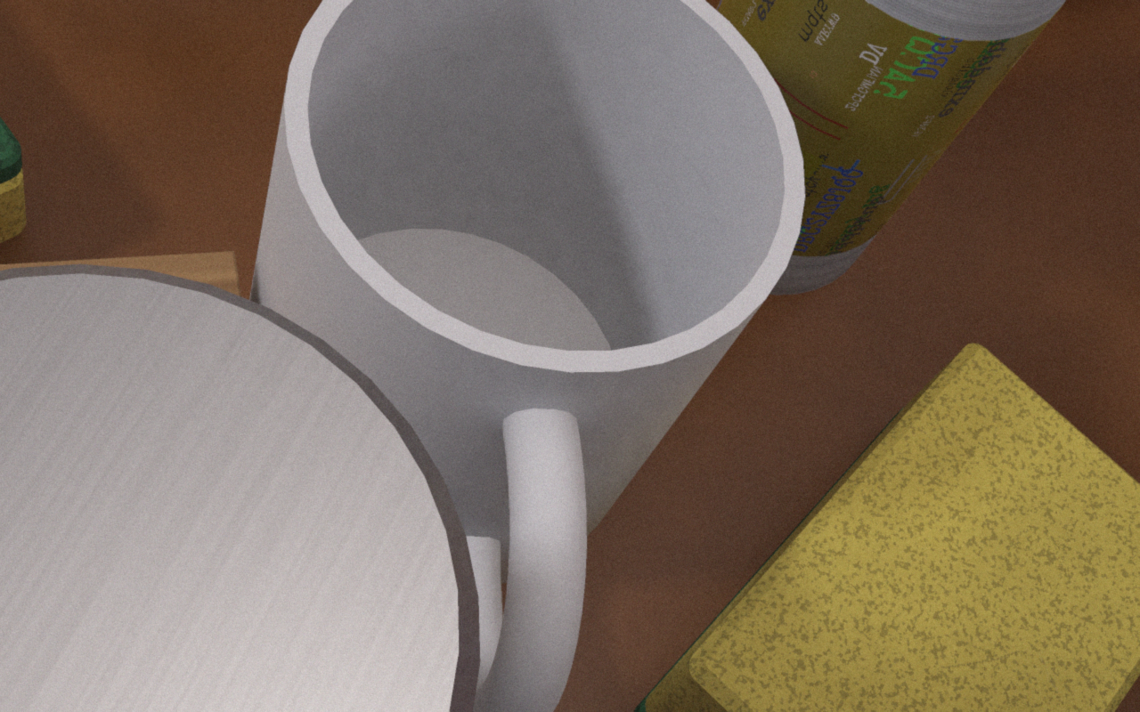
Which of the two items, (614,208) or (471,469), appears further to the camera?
(614,208)

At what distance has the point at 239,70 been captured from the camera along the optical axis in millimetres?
305

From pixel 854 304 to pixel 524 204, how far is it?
75 mm

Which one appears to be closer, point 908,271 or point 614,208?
point 614,208

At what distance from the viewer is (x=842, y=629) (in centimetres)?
24.7

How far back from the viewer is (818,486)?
296mm

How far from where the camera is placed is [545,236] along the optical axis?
0.952 feet

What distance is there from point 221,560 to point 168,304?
21 millimetres

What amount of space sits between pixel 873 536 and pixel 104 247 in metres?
0.14

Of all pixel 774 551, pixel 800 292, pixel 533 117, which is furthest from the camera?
pixel 800 292

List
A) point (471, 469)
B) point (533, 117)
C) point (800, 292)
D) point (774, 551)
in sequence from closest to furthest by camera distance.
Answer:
point (471, 469) → point (533, 117) → point (774, 551) → point (800, 292)

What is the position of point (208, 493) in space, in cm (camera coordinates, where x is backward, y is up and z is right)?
(-11.5, -1.0, -2.6)

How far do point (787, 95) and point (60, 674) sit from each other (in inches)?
7.34

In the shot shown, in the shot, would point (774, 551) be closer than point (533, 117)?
No

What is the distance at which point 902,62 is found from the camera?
0.25 metres

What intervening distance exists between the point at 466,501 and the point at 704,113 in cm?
6.9

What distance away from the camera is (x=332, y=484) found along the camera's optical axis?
0.12 metres

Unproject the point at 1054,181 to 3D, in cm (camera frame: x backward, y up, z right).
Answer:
(-34.7, 3.8, 10.6)

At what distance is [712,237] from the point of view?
0.811 feet

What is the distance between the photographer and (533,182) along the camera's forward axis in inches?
10.99

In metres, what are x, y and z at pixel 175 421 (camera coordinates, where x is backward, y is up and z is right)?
(-0.117, -0.005, -0.029)

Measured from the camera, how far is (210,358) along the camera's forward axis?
12.0 centimetres

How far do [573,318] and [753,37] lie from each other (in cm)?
6.2
